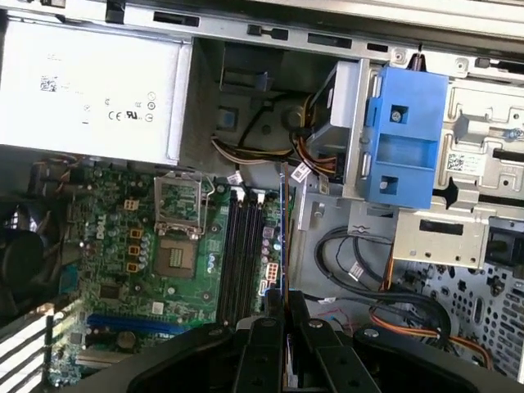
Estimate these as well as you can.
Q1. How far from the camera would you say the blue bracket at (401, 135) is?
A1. 19.4 centimetres.

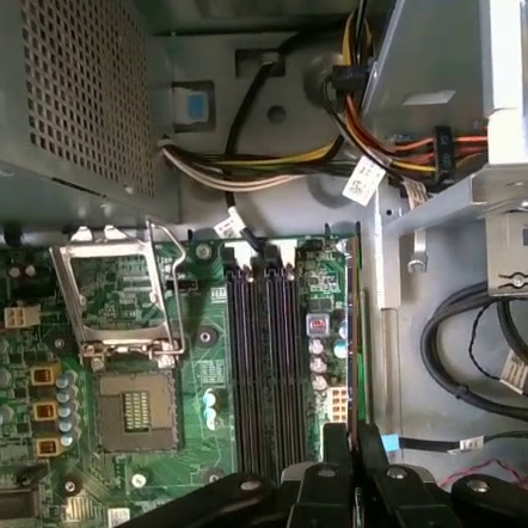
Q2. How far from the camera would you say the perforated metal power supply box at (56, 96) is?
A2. 12.8 centimetres.

